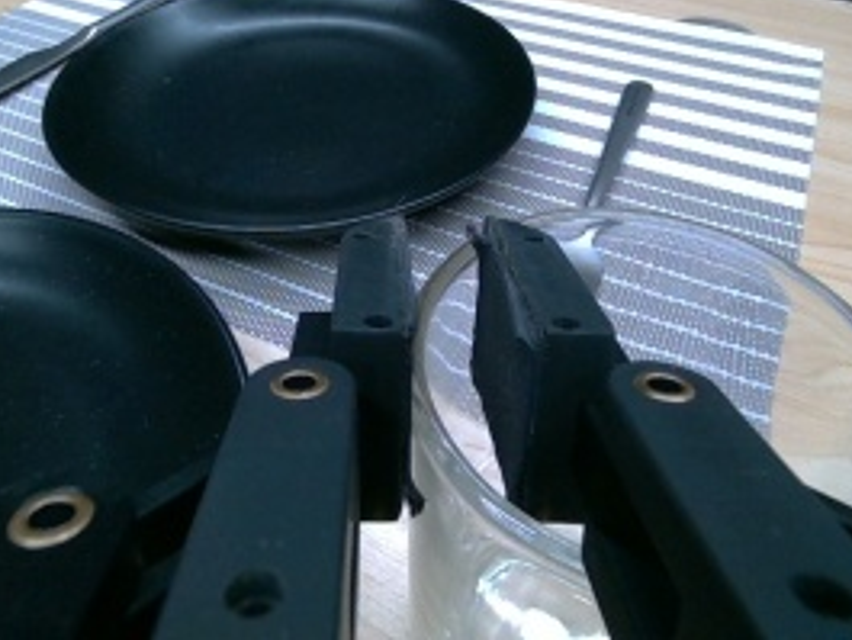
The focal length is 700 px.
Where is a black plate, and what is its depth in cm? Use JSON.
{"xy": [287, 107], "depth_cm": 32.2}
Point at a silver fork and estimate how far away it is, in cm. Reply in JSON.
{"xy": [634, 101], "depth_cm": 32.9}
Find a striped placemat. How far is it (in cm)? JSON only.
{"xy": [718, 162], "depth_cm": 30.0}
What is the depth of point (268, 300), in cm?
24.6
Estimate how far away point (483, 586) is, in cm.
9.3
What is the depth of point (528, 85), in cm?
29.7
